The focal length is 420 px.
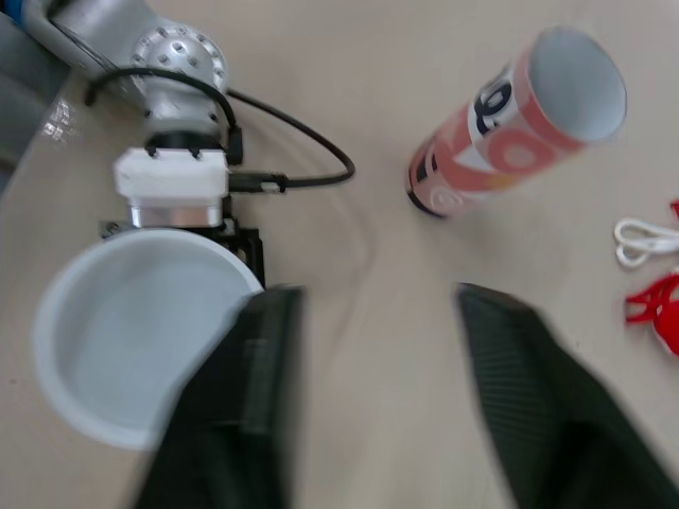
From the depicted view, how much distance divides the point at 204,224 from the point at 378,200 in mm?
162

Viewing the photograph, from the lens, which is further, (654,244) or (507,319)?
(654,244)

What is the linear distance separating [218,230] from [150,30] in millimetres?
148

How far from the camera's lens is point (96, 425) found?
0.390 ft

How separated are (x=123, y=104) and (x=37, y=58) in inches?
2.24

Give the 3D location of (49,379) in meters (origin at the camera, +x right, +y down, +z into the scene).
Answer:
(-0.085, 0.036, 0.118)

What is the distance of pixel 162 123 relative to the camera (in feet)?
0.801

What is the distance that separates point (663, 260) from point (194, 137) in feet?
1.466

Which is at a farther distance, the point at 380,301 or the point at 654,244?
the point at 654,244

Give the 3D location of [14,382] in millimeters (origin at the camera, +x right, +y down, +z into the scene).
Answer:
(-188, 73, 234)

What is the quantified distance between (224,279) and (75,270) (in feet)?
0.141

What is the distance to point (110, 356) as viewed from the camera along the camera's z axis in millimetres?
128

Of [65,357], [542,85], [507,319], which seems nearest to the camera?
[507,319]

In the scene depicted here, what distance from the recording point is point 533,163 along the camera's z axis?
0.783 feet

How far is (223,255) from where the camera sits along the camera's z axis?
0.454 ft

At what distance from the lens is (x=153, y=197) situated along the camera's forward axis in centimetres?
18.5

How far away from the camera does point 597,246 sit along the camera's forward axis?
0.385m

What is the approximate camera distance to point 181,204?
0.623ft

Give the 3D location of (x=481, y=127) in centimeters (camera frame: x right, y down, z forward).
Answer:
(8.3, -7.6, 24.6)

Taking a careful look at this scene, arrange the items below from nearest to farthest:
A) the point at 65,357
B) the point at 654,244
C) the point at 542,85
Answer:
the point at 65,357
the point at 542,85
the point at 654,244

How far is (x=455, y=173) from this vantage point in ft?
0.928

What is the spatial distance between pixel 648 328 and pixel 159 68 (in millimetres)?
459

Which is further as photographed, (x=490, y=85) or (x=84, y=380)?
(x=490, y=85)
